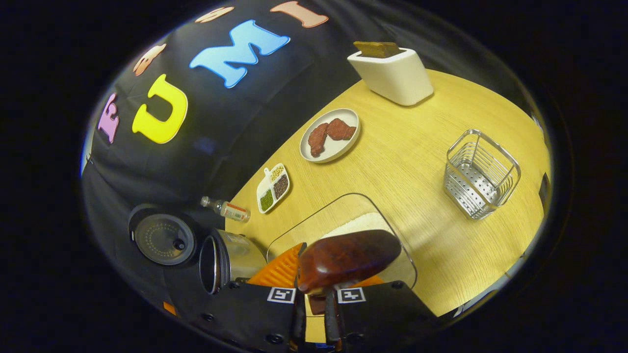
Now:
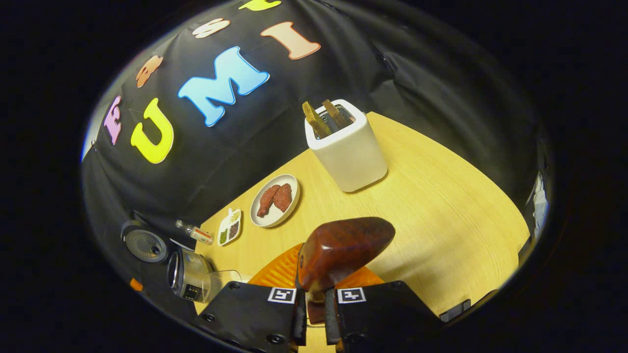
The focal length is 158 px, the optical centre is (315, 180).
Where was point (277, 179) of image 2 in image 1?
[322, 118]
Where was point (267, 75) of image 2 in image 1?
[287, 38]
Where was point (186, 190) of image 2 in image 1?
[205, 166]
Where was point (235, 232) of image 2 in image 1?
[284, 187]
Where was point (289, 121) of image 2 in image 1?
[316, 73]
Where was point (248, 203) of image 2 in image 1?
[288, 154]
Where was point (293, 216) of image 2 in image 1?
[362, 141]
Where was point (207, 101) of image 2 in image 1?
[226, 65]
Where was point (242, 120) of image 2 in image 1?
[266, 78]
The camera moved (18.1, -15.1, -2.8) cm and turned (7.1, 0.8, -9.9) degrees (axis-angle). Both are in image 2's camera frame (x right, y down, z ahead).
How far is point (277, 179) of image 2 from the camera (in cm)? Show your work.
Same point in image 1: (322, 118)
Lens distortion: too large to triangulate
Estimated depth ~ 54.0 cm
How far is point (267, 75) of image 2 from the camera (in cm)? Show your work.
Same point in image 1: (287, 38)
Lens distortion: too large to triangulate
Estimated depth ~ 48.7 cm
